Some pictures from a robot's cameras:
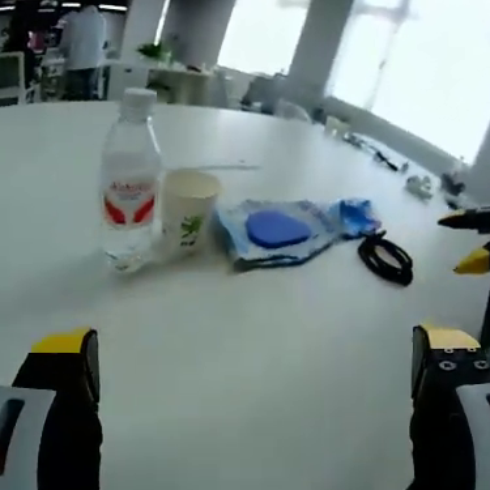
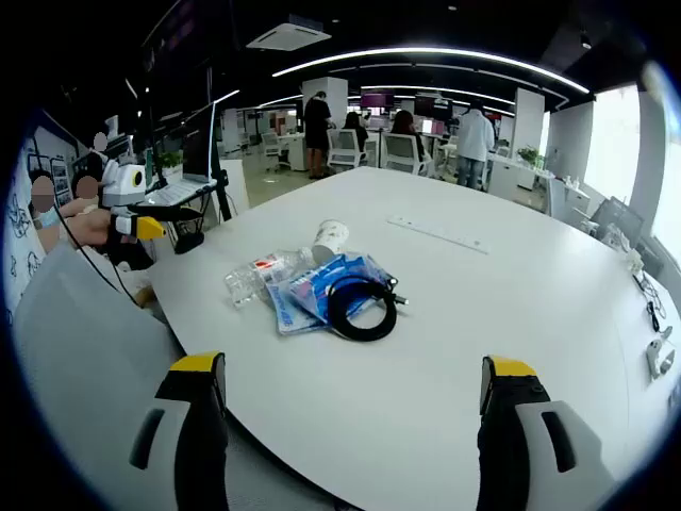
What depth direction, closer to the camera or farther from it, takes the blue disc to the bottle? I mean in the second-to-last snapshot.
Closer.

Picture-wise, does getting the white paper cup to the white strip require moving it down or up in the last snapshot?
Up.

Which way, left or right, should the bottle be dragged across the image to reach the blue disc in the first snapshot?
Right.

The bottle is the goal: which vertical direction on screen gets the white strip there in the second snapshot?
Down.

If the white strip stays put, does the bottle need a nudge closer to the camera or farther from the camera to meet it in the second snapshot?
Farther.

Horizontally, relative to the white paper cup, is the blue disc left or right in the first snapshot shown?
Right.

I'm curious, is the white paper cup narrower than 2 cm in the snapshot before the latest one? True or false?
False.

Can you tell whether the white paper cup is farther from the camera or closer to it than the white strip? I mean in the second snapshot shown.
Closer.

